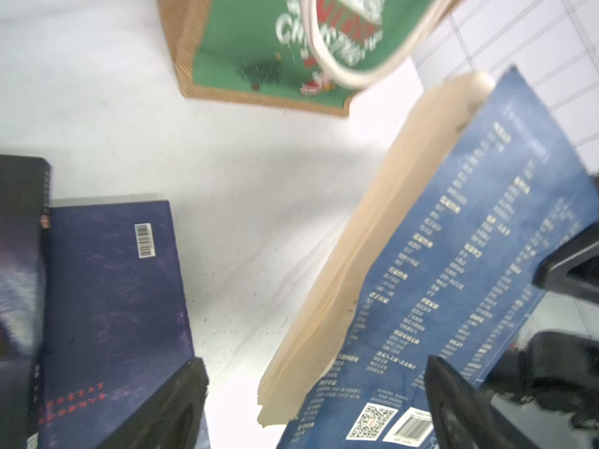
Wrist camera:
* **planar fingertip move to the navy blue paperback at <450, 296>:** right 64 millimeters, up 8 millimeters
* **the navy book at <118, 337> L/R of the gripper:** left
* **the navy blue paperback at <450, 296> approach depth from fingertips:** 27 millimeters
* **the navy book at <118, 337> forward offset from the fingertips along the tool axis:** 58 millimeters
